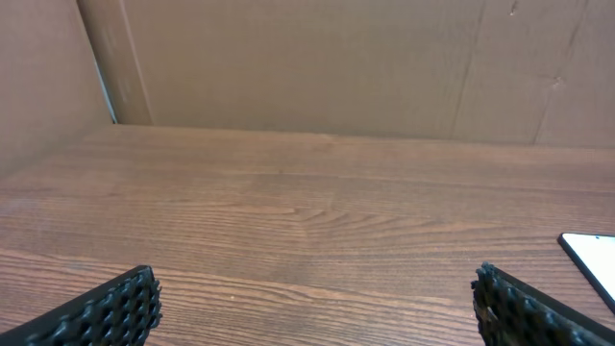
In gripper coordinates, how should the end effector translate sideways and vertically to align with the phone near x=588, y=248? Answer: 0.298m right, 0.144m down
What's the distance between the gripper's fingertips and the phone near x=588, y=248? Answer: roughly 0.382m
